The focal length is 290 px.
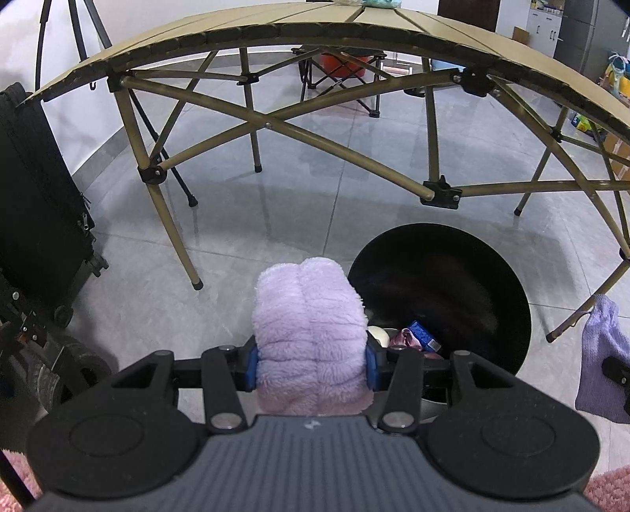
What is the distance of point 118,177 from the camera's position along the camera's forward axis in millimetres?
892

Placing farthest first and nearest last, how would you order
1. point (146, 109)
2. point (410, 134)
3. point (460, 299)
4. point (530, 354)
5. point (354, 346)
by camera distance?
point (146, 109), point (410, 134), point (530, 354), point (460, 299), point (354, 346)

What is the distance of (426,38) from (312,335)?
19.9cm

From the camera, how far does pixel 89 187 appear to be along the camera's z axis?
2.885 ft

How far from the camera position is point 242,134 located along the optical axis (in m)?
0.308

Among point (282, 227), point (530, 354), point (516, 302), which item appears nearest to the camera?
point (516, 302)

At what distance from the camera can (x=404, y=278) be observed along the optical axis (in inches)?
16.28

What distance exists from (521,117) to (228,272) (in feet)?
1.977

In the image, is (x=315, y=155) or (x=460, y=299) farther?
(x=315, y=155)

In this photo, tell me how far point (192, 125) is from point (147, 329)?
3.089ft

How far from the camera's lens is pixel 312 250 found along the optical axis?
67.1 centimetres

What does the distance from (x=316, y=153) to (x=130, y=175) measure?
0.684 m

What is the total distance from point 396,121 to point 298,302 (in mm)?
1176

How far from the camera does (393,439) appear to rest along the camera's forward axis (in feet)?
0.174

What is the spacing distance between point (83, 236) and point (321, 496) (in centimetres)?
75.9

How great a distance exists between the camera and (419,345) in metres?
0.471

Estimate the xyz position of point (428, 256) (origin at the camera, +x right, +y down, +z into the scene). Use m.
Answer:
(0.156, -0.010, 0.379)

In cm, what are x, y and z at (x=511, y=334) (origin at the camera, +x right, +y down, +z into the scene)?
(23.2, 8.3, 28.2)

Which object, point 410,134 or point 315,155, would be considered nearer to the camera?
point 315,155

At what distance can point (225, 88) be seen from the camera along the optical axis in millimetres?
1359

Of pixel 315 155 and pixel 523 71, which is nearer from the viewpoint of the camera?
pixel 523 71

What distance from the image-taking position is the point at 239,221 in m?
0.729

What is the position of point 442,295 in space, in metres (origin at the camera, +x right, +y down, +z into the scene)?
(0.196, 0.048, 0.418)
